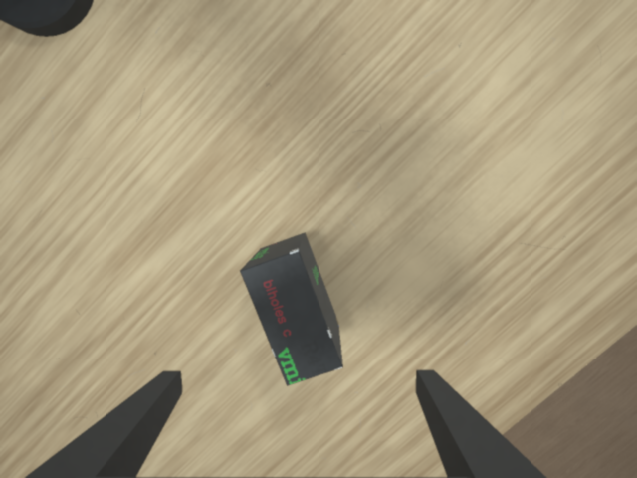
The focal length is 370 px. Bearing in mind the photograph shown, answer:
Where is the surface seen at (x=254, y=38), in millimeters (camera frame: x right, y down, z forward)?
(-51, -160, 293)

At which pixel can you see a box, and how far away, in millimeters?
(295, 309), 243 millimeters

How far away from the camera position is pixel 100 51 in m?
0.297

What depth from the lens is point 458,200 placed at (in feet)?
1.021

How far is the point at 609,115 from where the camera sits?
0.979 ft

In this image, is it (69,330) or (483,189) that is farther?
(69,330)

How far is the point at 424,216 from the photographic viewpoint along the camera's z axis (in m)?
0.314

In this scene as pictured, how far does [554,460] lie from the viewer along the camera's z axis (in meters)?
1.196

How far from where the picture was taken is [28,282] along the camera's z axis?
0.329 metres

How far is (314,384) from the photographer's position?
340 mm

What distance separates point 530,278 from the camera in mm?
321

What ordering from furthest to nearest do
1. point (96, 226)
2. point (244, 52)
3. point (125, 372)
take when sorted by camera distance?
point (125, 372) > point (96, 226) > point (244, 52)

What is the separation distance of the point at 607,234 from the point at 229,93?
13.40 inches

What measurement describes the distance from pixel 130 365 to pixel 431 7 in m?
0.401

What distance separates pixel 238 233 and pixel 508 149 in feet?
0.778

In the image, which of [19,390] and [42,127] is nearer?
[42,127]

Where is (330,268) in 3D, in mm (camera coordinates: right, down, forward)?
(11, 26, 322)

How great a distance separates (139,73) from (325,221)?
0.637 ft
